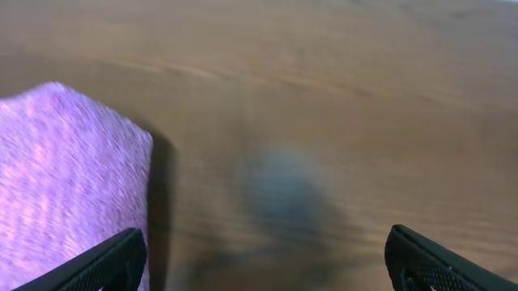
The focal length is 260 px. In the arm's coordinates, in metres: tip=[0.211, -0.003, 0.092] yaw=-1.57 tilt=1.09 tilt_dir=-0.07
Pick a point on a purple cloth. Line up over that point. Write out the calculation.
Purple cloth: at (76, 149)
Going straight down, the gripper lands at: (238, 284)
Offset right in the image ≈ -0.094 m
Offset up in the image ≈ 0.050 m
Image right, in the arm's axes = (cos(yaw), sin(yaw)) = (cos(-1.57), sin(-1.57)) = (0.001, -1.000)
Image up, in the arm's axes = (-sin(yaw), cos(yaw)) = (1.000, 0.001)
Move = offset right × image right + offset up × image up = -0.094 × (0.001, -1.000) + 0.050 × (1.000, 0.001) = (0.050, 0.094) m
New position = tip + move = (0.211, -0.003) + (0.050, 0.094) = (0.261, 0.091) m
Length of the move = √(0.050² + 0.094²) = 0.106 m
Lined up before moving (within 0.02 m)? 0.106 ≥ 0.02, so no
